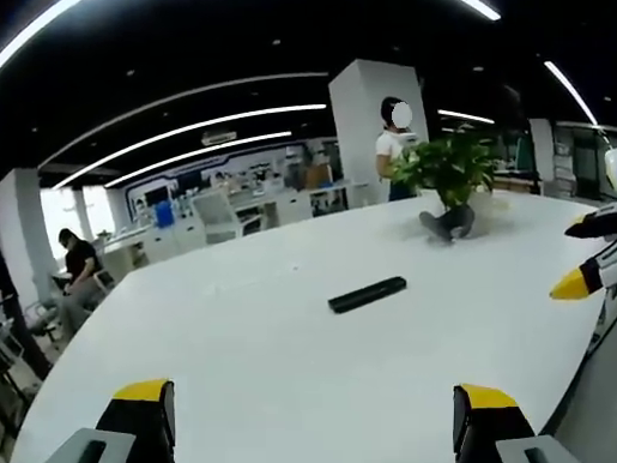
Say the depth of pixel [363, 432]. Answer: 17.9cm
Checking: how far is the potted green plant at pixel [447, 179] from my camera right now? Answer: 64.4cm
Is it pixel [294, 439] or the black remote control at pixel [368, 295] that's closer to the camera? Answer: Pixel [294, 439]
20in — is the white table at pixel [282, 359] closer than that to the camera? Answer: Yes
